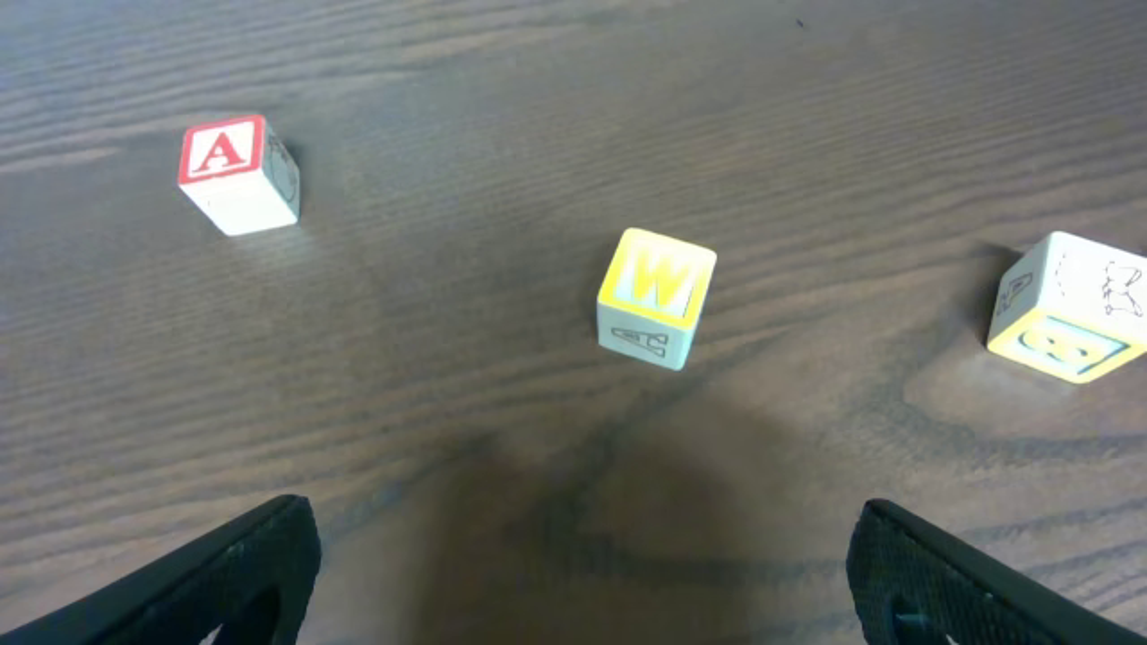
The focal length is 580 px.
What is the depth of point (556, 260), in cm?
21.8
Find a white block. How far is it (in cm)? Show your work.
Pixel: (1069, 323)
Opposite edges: (1054, 373), (1097, 242)
Apparent size = √((1097 - 1054)² + (373 - 242)²) = 138 px
True size ≈ 4.2 cm
Distance from the camera = focal length · true size / apparent size = 580 · 4.2 / 138 = 17.7 cm
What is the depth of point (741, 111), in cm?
24.9
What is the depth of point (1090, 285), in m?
0.168
